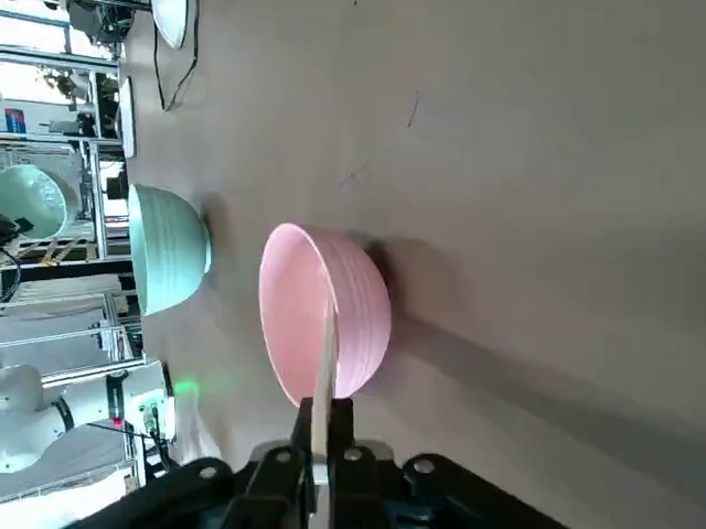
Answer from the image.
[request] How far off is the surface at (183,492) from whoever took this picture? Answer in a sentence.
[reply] The estimated depth of the surface at (183,492) from the camera is 9.5 cm.
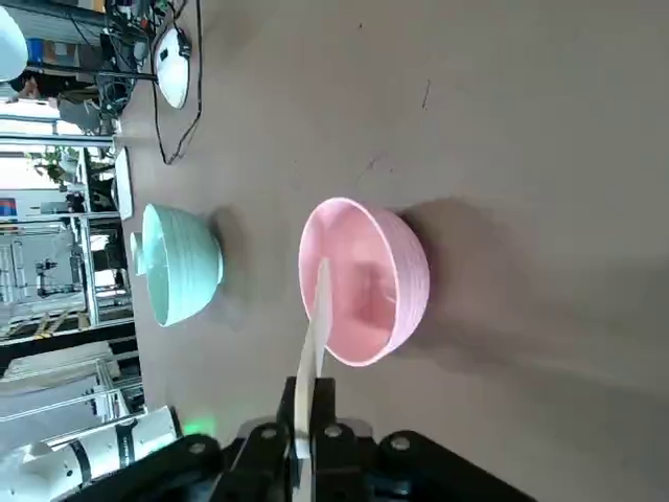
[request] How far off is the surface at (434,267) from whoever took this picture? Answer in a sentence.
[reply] The estimated depth of the surface at (434,267) from the camera is 28.9 cm.
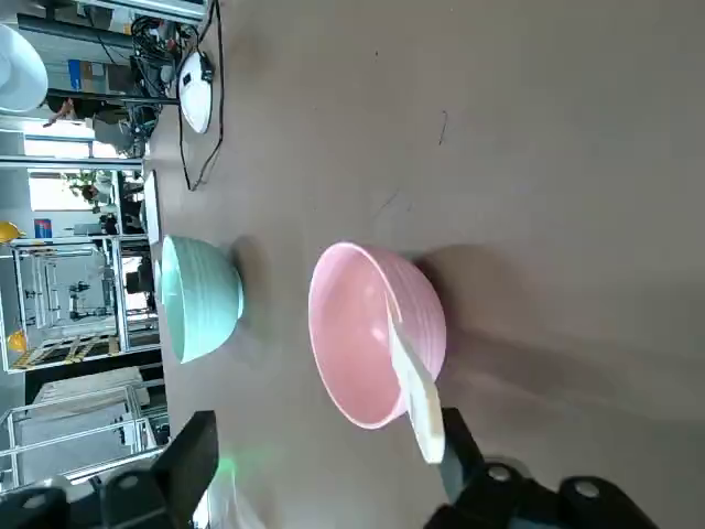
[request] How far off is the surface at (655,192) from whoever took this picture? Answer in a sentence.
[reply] The estimated depth of the surface at (655,192) from the camera is 17.0 cm.
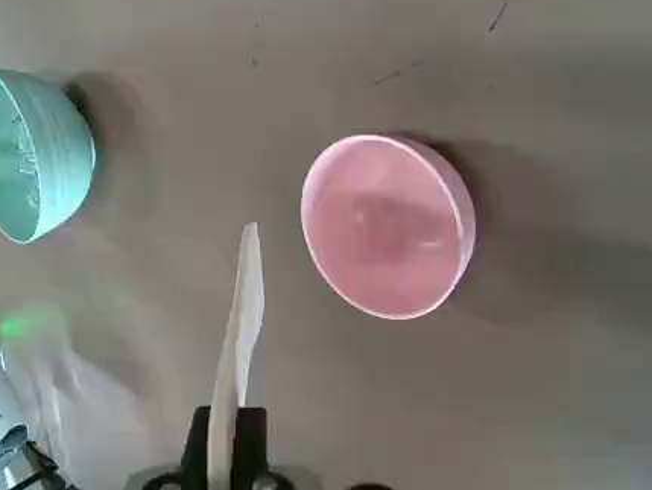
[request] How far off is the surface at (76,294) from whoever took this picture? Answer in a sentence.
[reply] The estimated depth of the surface at (76,294) from the camera is 81.0 cm.
